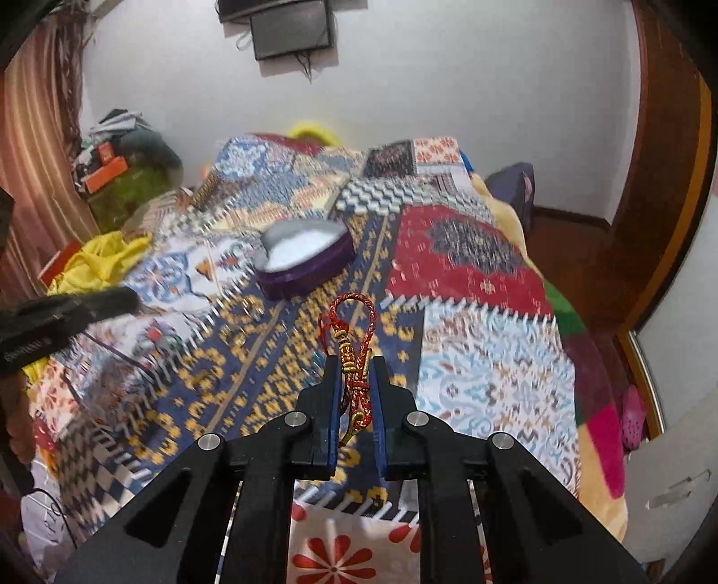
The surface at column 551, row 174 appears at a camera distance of 123 cm.
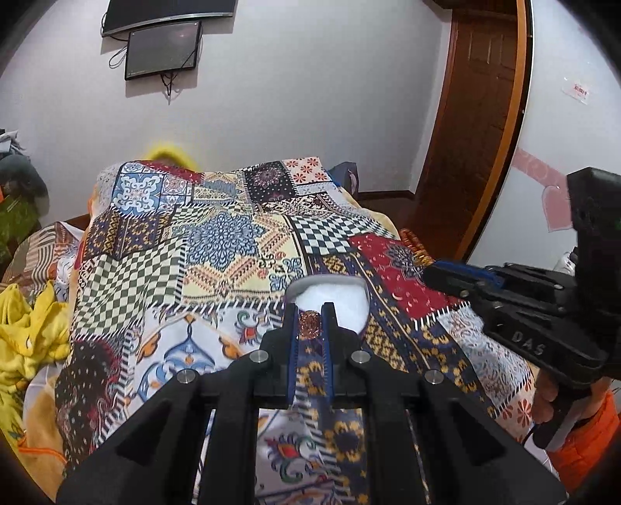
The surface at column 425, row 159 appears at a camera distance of 191 cm.
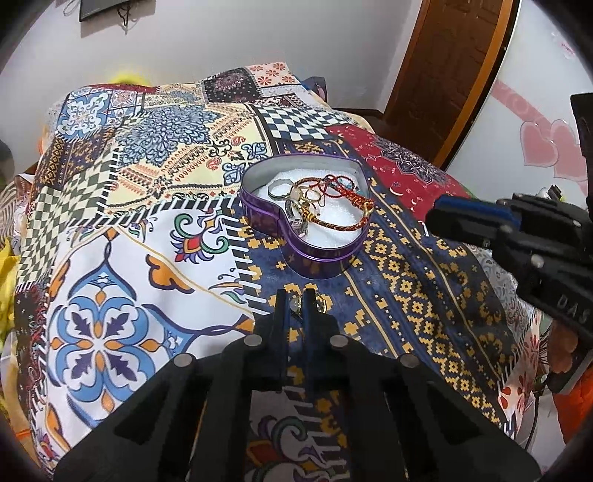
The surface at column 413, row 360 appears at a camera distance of 6 cm.
